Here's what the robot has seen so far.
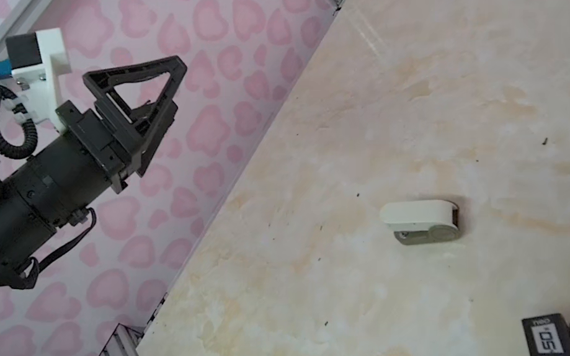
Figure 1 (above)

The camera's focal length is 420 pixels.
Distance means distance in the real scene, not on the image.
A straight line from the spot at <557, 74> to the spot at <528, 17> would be 0.095 m long.
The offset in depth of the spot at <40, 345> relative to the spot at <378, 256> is 0.203 m.
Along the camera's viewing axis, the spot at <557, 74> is 0.421 m out.
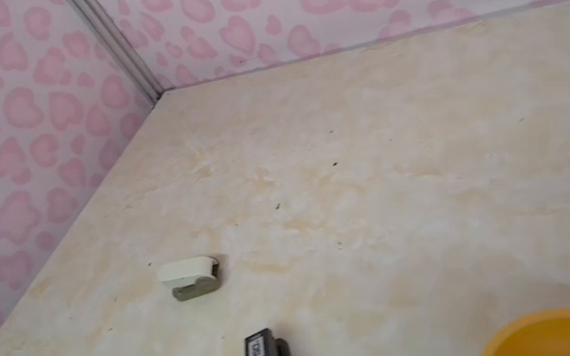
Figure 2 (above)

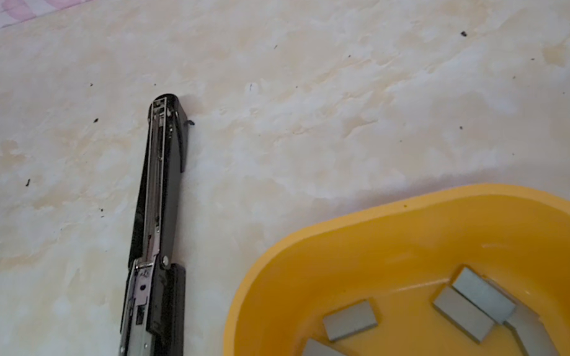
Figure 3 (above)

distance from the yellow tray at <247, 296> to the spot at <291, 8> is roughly 0.294 m
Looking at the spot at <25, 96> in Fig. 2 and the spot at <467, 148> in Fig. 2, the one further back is the spot at <25, 96> in Fig. 2.
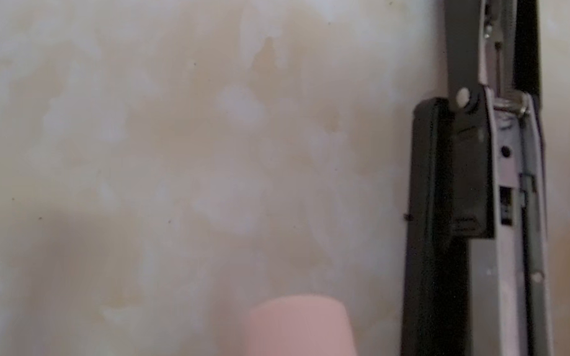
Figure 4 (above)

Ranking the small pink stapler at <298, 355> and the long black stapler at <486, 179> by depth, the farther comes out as the long black stapler.
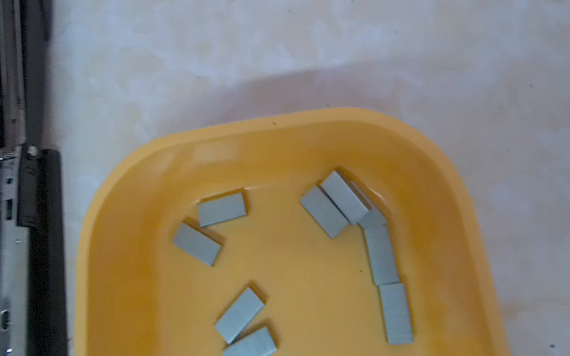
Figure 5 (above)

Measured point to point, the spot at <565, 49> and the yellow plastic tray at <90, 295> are 0.272 m apart.
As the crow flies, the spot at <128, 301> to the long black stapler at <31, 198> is 0.086 m.
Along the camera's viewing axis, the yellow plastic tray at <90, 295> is 0.176 m out.
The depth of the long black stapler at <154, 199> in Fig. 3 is 0.288 m.
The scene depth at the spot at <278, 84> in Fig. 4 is 0.150 m.
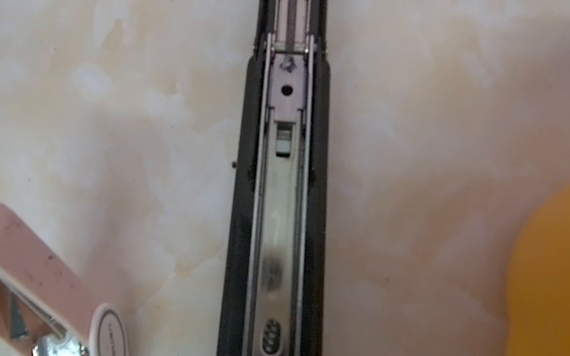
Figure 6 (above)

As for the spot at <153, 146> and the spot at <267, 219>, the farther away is the spot at <153, 146>.
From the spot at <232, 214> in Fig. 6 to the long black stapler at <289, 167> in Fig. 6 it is 0.034 m.
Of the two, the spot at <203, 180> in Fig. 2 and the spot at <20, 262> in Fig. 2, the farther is the spot at <20, 262> in Fig. 2.
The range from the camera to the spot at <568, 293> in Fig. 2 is 0.312 m.
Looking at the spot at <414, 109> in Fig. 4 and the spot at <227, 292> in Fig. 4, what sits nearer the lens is the spot at <227, 292> in Fig. 4.
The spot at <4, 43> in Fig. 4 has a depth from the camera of 0.132 m.
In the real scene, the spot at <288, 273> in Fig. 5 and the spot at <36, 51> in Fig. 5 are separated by 0.204 m, point to point.
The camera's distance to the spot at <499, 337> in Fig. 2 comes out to 0.250 m.
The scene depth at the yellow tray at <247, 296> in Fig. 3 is 0.193 m.
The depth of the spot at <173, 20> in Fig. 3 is 0.445 m.
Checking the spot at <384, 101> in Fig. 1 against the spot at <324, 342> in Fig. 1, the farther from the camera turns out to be the spot at <384, 101> in Fig. 1.
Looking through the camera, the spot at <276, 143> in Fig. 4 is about 0.147 m away.
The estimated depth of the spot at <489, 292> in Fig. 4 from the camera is 0.128 m.
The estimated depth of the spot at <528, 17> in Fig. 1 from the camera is 0.479 m.
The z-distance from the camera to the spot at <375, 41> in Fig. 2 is 0.651 m.
